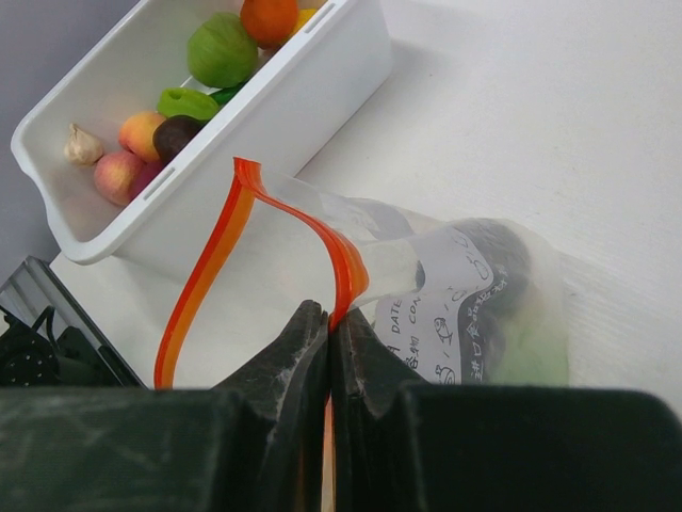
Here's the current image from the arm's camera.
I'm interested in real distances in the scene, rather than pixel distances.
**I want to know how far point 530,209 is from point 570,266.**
64 mm

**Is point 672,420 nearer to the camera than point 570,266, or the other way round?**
point 672,420

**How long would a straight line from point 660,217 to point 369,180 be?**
264 mm

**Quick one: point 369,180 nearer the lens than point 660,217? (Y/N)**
N

